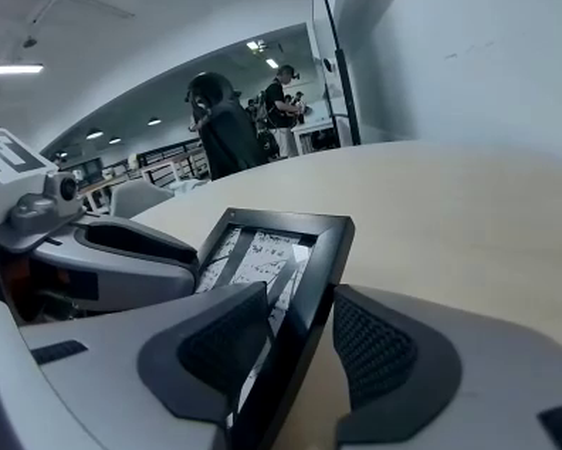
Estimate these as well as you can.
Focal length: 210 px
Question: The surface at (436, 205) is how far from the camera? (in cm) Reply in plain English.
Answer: Looking through the camera, the surface at (436, 205) is about 26.2 centimeters away.

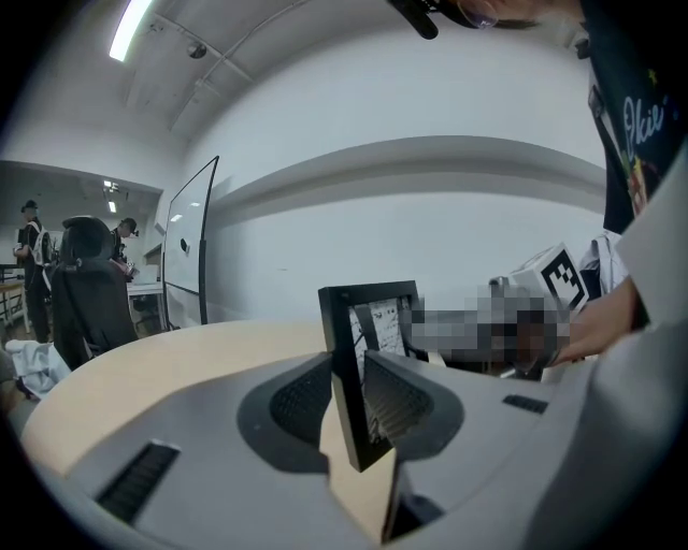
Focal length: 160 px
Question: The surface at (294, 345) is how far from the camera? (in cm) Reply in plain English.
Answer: Looking through the camera, the surface at (294, 345) is about 51.3 centimeters away.

